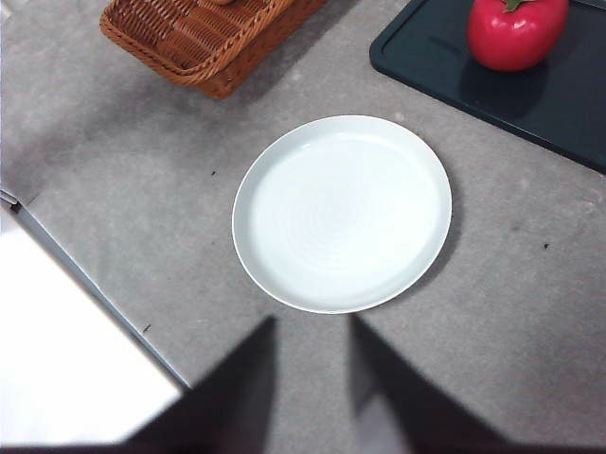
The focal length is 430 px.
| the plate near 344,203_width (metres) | 0.18 |
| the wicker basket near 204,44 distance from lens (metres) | 0.50 |
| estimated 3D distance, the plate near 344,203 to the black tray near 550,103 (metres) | 0.19 |
